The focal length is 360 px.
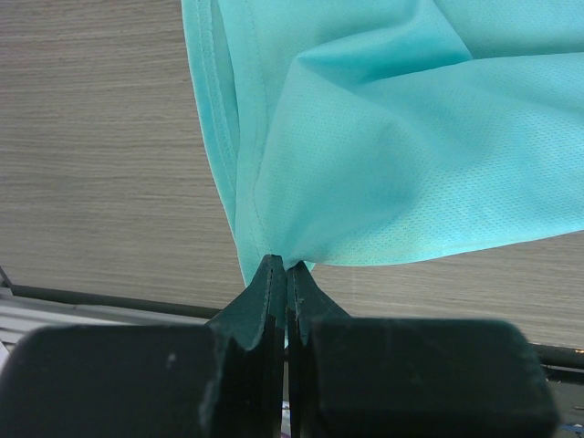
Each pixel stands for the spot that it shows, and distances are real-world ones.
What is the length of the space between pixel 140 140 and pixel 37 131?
8.5 cm

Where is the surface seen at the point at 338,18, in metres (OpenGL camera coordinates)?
(0.023, 0.099, -0.173)

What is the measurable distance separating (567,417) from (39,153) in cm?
49.6

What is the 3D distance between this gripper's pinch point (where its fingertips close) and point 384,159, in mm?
61

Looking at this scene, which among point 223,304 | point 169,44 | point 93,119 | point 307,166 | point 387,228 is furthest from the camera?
point 223,304

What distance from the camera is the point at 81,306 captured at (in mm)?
399

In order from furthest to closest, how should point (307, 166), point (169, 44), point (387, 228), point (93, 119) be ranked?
point (93, 119)
point (169, 44)
point (307, 166)
point (387, 228)

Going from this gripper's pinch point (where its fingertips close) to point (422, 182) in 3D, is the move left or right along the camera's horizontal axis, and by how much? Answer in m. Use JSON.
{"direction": "right", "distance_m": 0.054}

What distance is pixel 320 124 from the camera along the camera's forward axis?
16.3cm

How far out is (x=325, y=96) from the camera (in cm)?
16.5

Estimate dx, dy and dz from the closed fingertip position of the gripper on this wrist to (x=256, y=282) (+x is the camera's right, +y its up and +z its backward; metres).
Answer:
(-0.007, 0.000, 0.042)

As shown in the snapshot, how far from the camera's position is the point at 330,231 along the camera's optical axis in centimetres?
14.8

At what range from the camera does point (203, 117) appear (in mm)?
204

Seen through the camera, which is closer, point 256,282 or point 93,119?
point 256,282

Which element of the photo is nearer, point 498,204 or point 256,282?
point 256,282

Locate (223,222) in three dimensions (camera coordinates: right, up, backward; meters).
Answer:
(-0.053, -0.001, -0.275)

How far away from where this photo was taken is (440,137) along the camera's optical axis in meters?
0.151

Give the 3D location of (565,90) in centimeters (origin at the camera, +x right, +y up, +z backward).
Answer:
(12.0, 5.8, -15.6)

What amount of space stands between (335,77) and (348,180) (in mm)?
57

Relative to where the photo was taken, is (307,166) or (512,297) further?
(512,297)

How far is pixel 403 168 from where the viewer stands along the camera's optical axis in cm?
14.6

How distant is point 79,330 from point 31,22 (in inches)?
10.55

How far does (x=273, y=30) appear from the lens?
0.607 feet

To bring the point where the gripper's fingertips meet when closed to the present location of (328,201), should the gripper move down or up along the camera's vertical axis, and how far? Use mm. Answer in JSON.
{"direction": "up", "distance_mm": 27}

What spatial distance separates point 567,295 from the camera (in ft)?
0.810

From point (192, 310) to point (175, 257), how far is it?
0.065m

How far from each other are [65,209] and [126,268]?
2.84 inches
